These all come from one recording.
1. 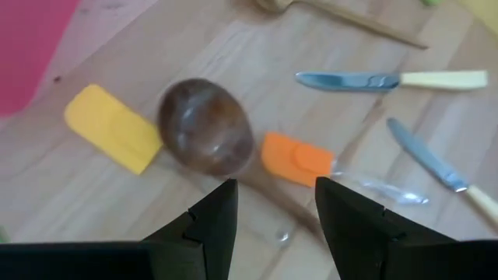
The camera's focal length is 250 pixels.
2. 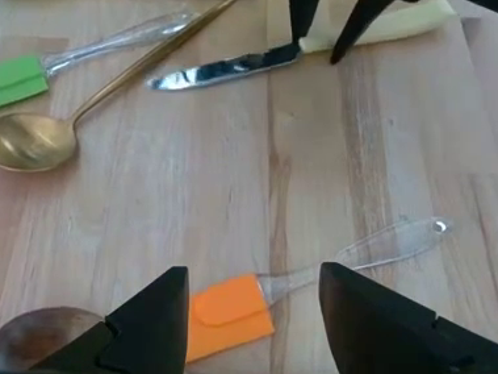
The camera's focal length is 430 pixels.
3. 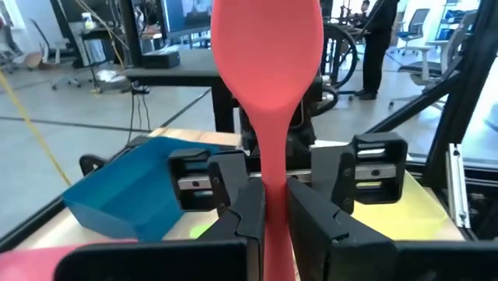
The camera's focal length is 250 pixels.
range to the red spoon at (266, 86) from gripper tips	4.3 cm
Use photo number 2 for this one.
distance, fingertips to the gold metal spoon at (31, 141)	18.2 cm
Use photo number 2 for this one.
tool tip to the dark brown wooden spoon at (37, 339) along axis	6.3 cm
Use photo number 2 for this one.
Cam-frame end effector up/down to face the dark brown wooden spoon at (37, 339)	down
